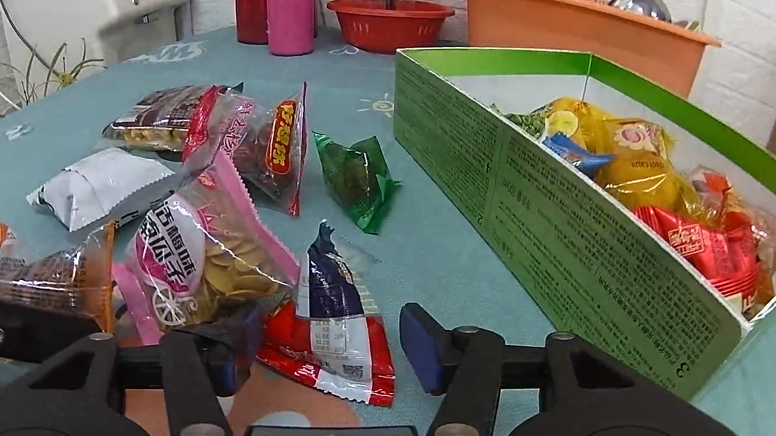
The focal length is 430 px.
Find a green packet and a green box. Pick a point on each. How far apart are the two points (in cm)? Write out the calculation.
Green packet: at (360, 175), depth ≈ 23.3 cm
Green box: at (551, 222), depth ≈ 16.2 cm
Difference across the image ≈ 7.9 cm
Depth difference = 23.3 - 16.2 = 7.1 cm
Total distance = sqrt(difference across the image^2 + depth difference^2) = sqrt(7.9^2 + 7.1^2) = 10.6 cm
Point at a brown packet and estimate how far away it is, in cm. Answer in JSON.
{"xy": [162, 117], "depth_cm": 30.5}
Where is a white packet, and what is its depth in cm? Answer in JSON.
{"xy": [104, 187], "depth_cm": 21.2}
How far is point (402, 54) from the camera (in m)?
0.282
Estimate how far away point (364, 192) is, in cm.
23.3
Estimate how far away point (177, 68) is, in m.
0.530
